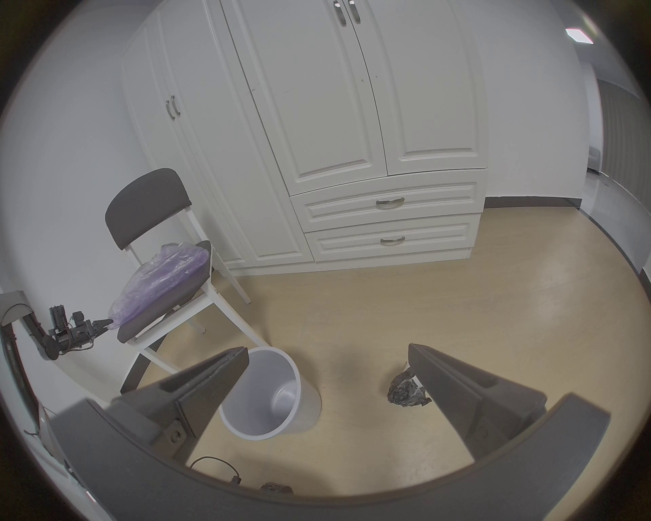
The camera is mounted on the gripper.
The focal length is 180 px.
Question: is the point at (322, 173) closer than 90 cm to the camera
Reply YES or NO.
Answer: YES

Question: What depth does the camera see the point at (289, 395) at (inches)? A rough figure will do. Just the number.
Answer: 20

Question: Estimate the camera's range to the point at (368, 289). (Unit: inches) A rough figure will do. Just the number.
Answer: 31

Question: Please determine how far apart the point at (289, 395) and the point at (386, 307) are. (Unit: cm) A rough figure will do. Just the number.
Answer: 49

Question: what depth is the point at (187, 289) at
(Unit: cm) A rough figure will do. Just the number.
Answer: 38

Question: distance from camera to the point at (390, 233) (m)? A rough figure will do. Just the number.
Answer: 0.73

